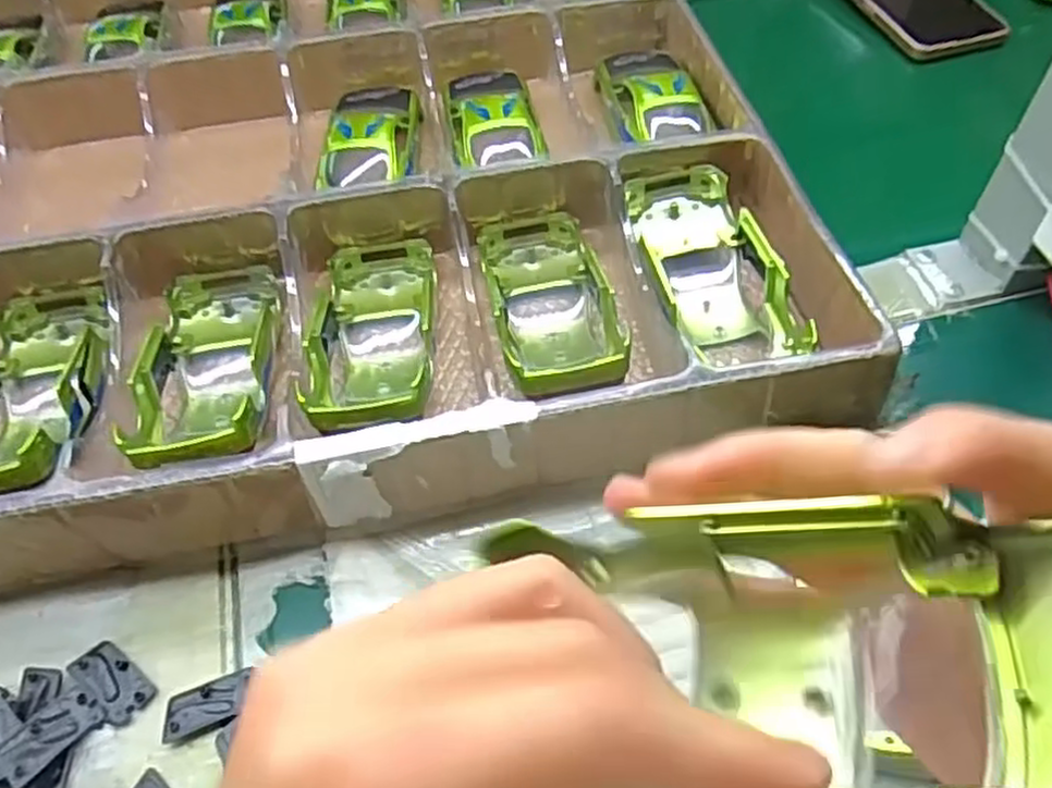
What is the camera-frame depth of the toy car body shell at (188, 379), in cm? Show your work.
Opposite edges: (197, 273), (197, 459)
Real size parallel to the image plane ≈ 8.3 cm
Apparent size = 459 − 273 = 186 px
Focal length ≈ 800 px
Distance = focal length × real size / apparent size = 800 × 8.3 / 186 = 35.7 cm
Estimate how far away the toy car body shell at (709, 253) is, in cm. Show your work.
Opposite edges: (665, 172), (761, 359)
Real size parallel to the image plane ≈ 10.0 cm
Apparent size = √((761 − 665)² + (359 − 172)²) = 210 px
Distance = focal length × real size / apparent size = 800 × 10.0 / 210 = 38.1 cm
